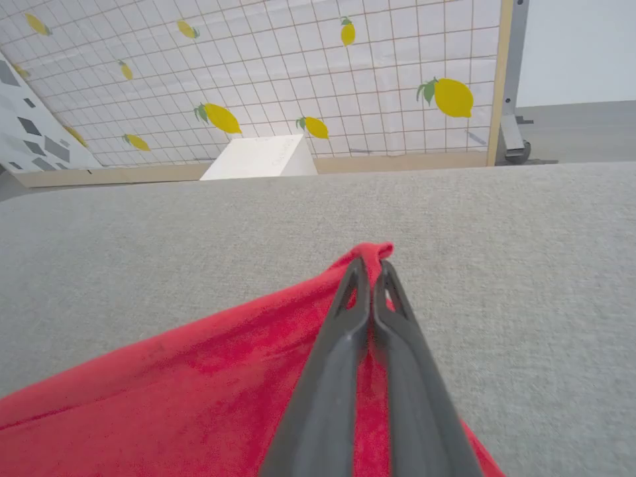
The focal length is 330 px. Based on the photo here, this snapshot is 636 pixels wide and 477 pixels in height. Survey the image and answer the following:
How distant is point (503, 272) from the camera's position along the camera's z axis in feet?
0.64

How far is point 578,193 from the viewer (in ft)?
0.74

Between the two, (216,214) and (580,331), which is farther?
(216,214)

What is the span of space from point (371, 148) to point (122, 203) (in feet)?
1.94

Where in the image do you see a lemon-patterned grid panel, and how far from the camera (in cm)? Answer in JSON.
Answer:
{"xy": [307, 73], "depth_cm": 73.8}

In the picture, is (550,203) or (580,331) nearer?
(580,331)

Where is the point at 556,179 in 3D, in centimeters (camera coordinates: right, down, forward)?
(19.7, -4.9, 24.6)

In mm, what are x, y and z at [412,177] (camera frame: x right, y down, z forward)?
(89, -56, 296)

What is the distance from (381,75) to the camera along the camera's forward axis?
68.6cm

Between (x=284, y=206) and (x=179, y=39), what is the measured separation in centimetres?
68.6

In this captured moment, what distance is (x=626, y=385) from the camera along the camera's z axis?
13.4 centimetres

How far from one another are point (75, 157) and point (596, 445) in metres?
1.52

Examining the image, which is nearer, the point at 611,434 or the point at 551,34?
the point at 611,434

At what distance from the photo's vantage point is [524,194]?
9.44 inches

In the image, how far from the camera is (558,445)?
128 millimetres

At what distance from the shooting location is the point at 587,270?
0.587 feet

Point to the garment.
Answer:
(373, 256)

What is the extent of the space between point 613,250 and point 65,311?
402mm

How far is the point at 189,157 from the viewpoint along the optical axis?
3.496ft
